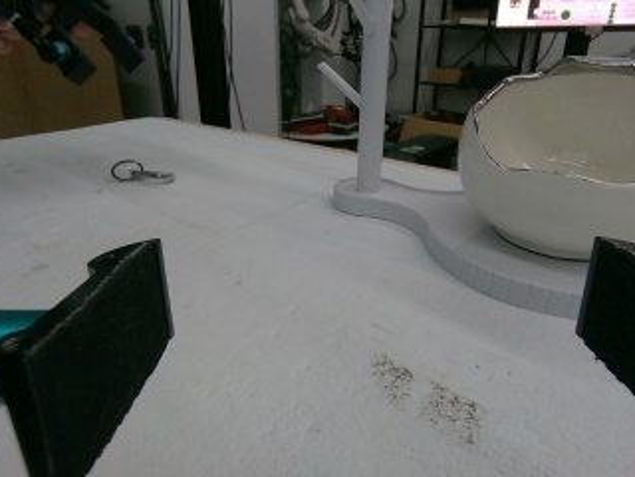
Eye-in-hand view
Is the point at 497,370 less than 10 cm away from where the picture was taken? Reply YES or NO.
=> NO
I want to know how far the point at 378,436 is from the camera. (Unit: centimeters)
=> From the lens, the point at 378,436 is about 15.2 cm away.
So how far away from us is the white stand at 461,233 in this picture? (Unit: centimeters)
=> The distance from the camera to the white stand at 461,233 is 27.4 cm.
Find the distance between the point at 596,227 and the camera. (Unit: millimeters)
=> The depth of the point at 596,227 is 216 mm.
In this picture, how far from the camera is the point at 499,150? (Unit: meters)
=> The distance between the lens and the point at 499,150 is 0.293 m.
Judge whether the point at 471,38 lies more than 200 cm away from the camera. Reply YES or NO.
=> YES
